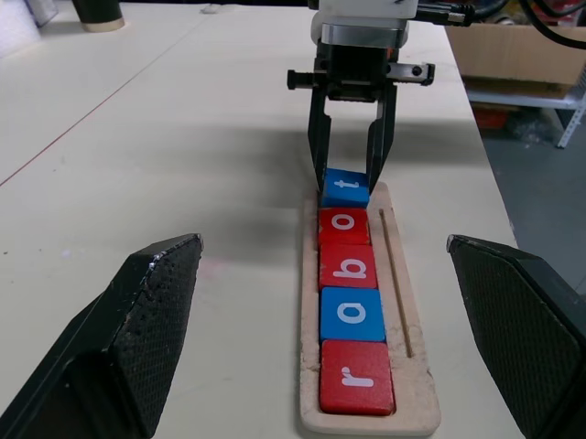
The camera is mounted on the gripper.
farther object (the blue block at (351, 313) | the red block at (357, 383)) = blue block
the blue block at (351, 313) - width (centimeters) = 3.1
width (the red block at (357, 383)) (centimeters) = 3.1
